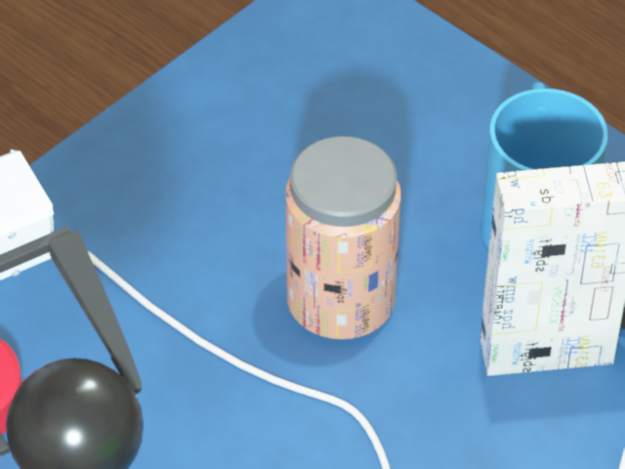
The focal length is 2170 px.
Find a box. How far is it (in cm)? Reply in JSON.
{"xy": [555, 269], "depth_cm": 145.6}
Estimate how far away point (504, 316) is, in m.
1.489
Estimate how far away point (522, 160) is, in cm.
162.5
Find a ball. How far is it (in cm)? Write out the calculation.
Position in the image: (74, 418)
Edges: (7, 413), (142, 413)
Size in pixels = 142 - 7 = 135 px
True size ≈ 6.4 cm
Depth = focal length · true size / size in pixels = 2170 · 6.4 / 135 = 102.9 cm
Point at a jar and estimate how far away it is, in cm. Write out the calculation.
Position in the image: (342, 237)
Edges: (286, 237), (397, 237)
Size in pixels = 397 - 286 = 111 px
True size ≈ 7.7 cm
Depth = focal length · true size / size in pixels = 2170 · 7.7 / 111 = 150.5 cm
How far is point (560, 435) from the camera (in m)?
1.509
